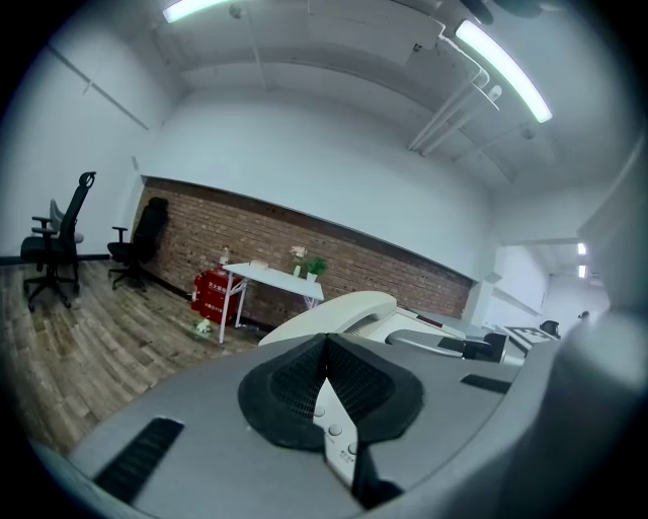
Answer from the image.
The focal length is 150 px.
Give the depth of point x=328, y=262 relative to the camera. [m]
1.70 m.
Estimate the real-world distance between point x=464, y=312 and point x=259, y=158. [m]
3.66 m.
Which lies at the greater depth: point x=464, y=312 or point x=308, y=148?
Point x=464, y=312.
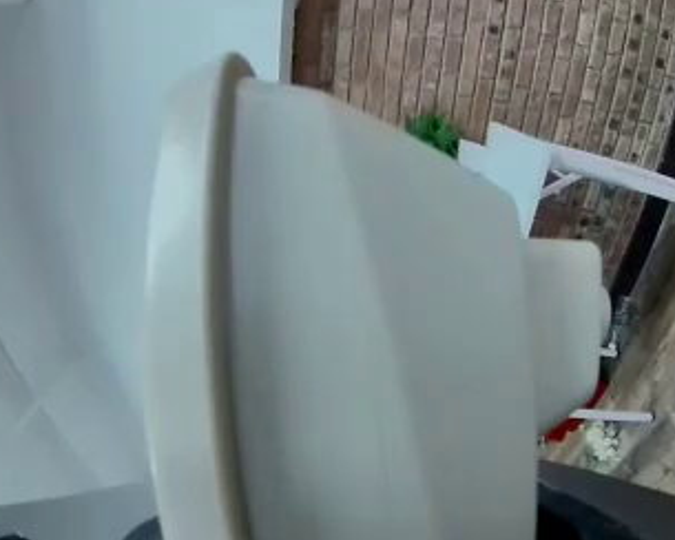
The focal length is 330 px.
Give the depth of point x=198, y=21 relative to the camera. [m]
0.95 m.
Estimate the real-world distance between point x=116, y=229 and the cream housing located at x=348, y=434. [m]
1.77 m.
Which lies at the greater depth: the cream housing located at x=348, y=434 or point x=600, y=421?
Point x=600, y=421.
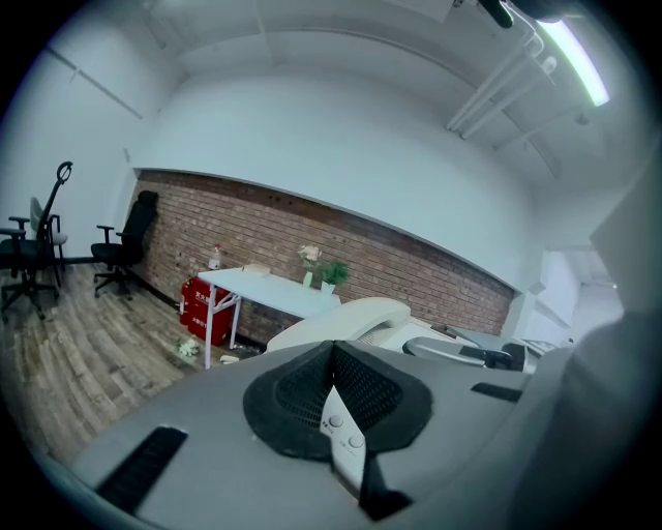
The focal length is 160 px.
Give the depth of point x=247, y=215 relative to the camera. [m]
1.24 m.
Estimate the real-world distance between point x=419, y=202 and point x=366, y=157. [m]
0.57 m.
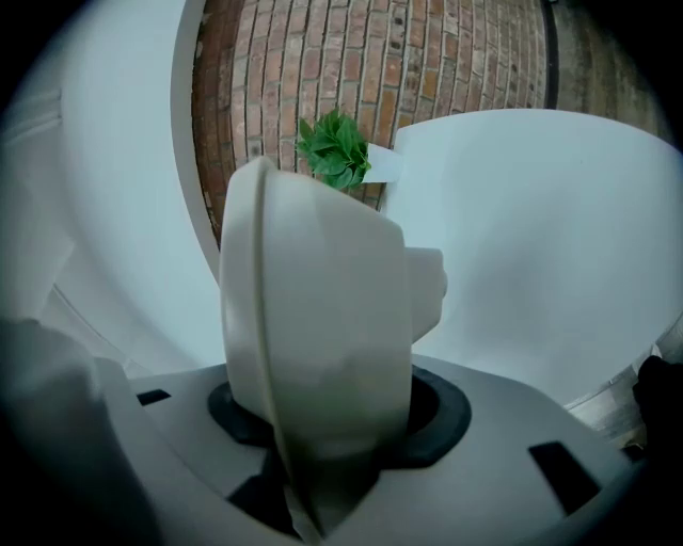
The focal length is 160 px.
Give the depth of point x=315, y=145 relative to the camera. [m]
0.32 m.
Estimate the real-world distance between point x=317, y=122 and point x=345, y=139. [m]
0.14 m.
